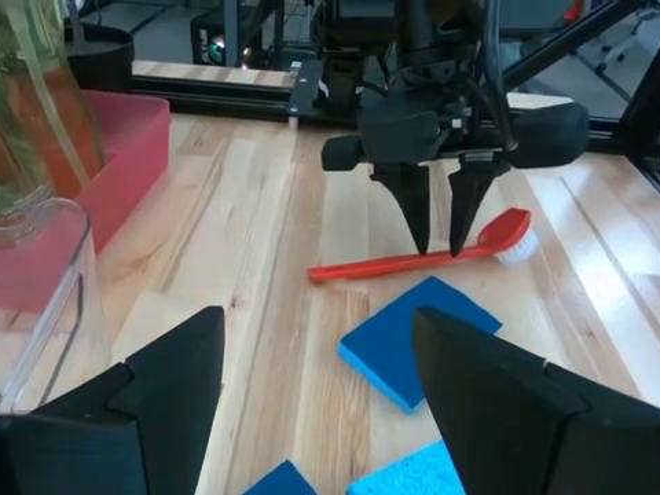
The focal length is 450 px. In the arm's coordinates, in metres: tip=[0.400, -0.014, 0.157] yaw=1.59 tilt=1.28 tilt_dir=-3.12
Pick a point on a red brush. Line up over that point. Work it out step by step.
Red brush: at (399, 263)
Where the gripper would land: below the picture
Gap right in the picture: about 0.085 m
Gap up in the picture: about 0.207 m
Picture right, in the arm's axes = (cos(yaw), sin(yaw)) = (cos(1.59), sin(1.59)) = (-0.019, 1.000)
Picture up, in the arm's axes = (-sin(yaw), cos(yaw)) = (-1.000, -0.019)
Move = gap right * picture right + gap up * picture up = 0.085 * (-0.019, 1.000) + 0.207 * (-1.000, -0.019) = (-0.209, 0.081) m
Goal = tip + move = (0.400, -0.014) + (-0.209, 0.081) = (0.191, 0.067) m
Distance to move = sqrt((-0.209)^2 + 0.081^2) = 0.224 m
Lined up before moving (within 0.02 m)? 0.224 >= 0.02, so no
